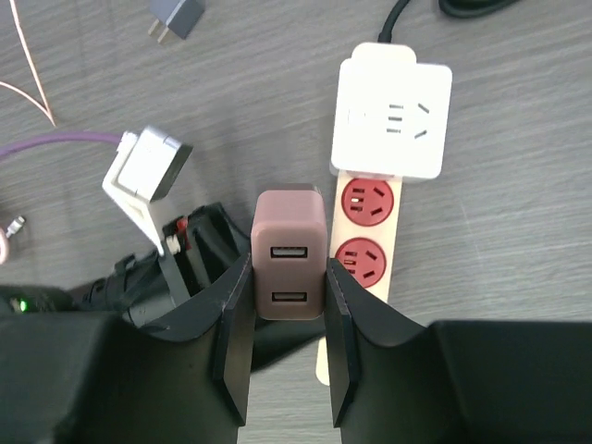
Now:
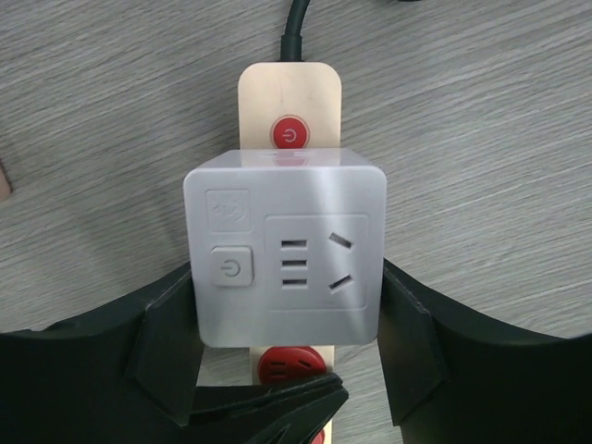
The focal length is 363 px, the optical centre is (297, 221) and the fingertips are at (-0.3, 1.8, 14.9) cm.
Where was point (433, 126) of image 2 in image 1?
[476, 102]
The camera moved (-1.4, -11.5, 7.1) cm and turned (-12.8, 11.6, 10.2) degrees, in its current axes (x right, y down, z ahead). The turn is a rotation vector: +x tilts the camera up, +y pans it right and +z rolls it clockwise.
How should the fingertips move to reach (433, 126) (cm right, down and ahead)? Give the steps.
In image 1: (476, 102)
Lens distortion: small
With the camera's turn undone = (476, 102) rotated by (12.8, -11.6, -10.2) degrees = (375, -9)
Shift in y = -9 − 126 = -135 px
Pixels from centre = -9 − 221 = -230 px
Depth = (focal length × move down − pixels from centre × move ahead) ÷ shift = (363 × (-11.5) − (-230) × 7.1) ÷ (-135) = (-4174.5 − (-1633)) ÷ (-135) = -2541.5 ÷ (-135) = 18.8 cm
Right of the camera = (x − centre x) × depth ÷ focal length = (433 − 297) × 18.8 ÷ 363 = 7.0 cm
Down from the camera = (y − centre y) × depth ÷ focal length = (126 − 221) × 18.8 ÷ 363 = -4.9 cm
From the fingertips = (right, down, depth) − fingertips = (7.0, -4.9, 18.8) − (-0.3, 1.8, 14.9) = (7.3, -6.7, 3.9) cm
Between the fingers? no
